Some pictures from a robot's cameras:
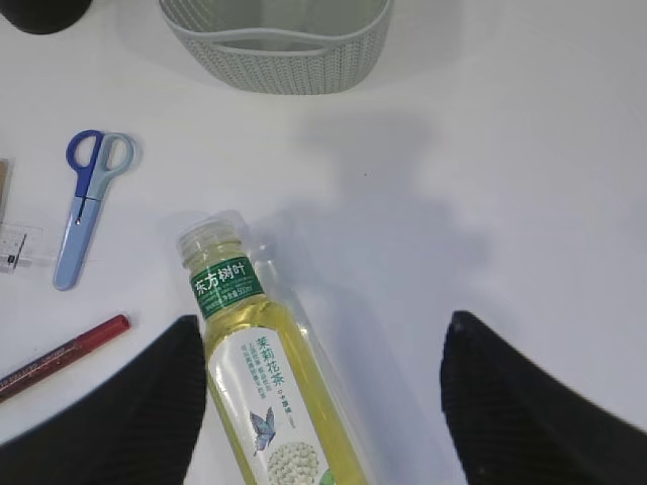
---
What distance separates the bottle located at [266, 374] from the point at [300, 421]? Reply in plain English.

They're about 0.031 m apart.

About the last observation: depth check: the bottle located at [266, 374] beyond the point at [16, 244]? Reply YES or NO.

NO

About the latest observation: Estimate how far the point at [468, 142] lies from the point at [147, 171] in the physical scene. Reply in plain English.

0.244 m or so.

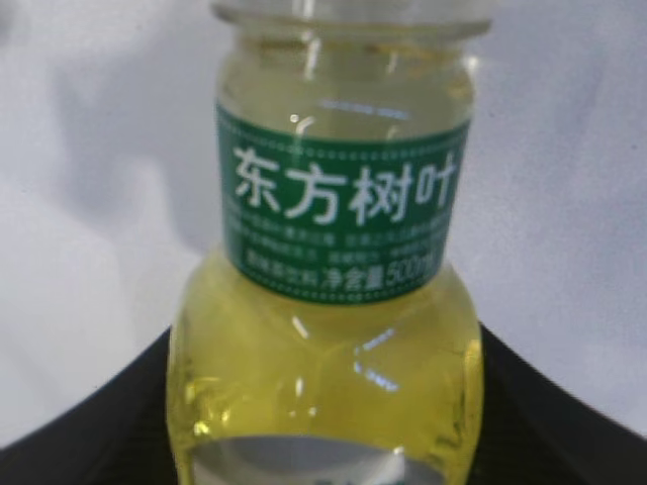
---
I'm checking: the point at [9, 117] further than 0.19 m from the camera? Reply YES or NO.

NO

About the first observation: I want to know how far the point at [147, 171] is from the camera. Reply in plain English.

0.380 m from the camera.

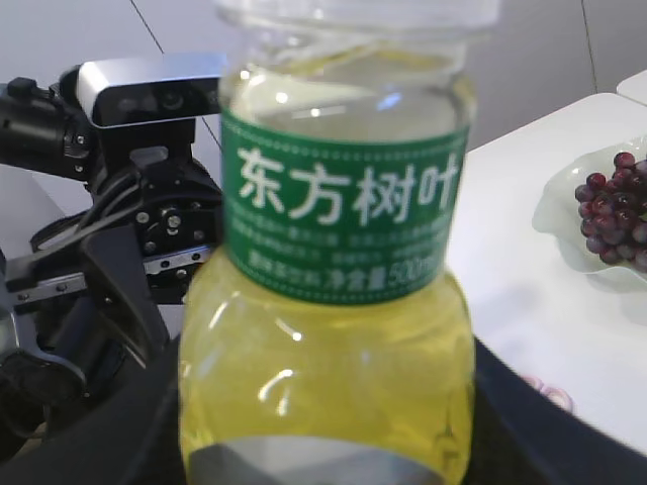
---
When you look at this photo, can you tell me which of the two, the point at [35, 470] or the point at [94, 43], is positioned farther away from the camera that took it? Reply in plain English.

The point at [94, 43] is further away.

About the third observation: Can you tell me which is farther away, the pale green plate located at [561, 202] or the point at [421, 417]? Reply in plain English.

Farther: the pale green plate located at [561, 202]

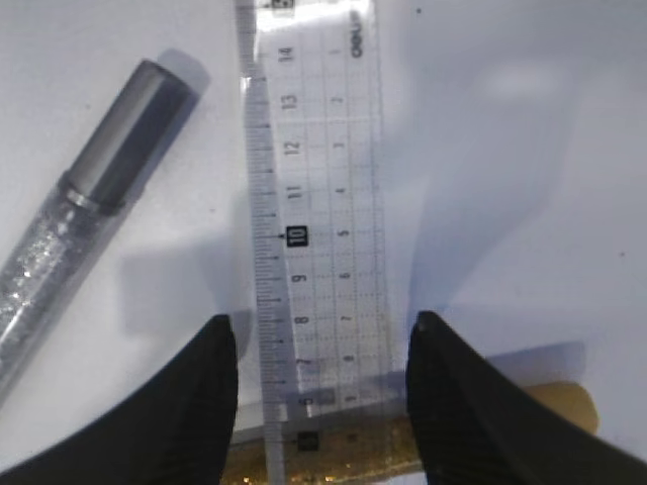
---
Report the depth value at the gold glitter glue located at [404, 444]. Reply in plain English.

It's roughly 0.124 m from the lens.

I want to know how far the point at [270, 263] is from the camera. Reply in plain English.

Roughly 0.122 m.

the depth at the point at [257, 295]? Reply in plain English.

0.124 m, roughly.

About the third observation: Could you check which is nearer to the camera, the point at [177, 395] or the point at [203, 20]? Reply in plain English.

Looks like the point at [177, 395].

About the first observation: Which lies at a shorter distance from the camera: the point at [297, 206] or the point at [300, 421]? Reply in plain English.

I'd say the point at [300, 421].

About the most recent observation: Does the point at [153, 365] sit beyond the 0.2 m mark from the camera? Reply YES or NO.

NO

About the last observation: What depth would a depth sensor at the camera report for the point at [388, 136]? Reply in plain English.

0.116 m, roughly.

